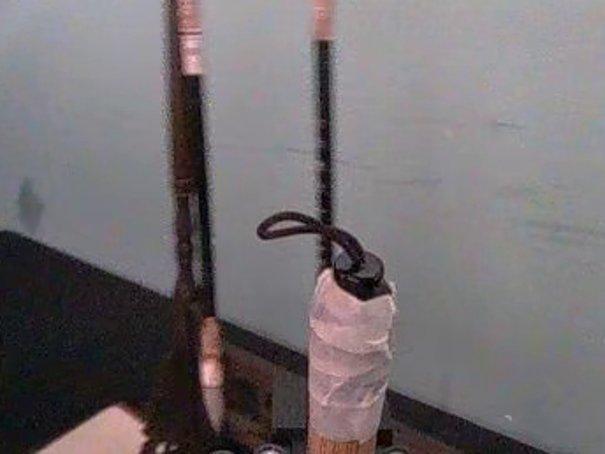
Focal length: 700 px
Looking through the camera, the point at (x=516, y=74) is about 0.41 metres away.
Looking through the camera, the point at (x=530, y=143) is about 0.42 metres away.
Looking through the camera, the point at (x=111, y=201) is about 0.74 metres away.
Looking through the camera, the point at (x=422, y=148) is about 0.47 metres away.
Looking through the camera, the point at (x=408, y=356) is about 0.54 metres away.
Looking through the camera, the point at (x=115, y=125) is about 0.69 metres away.
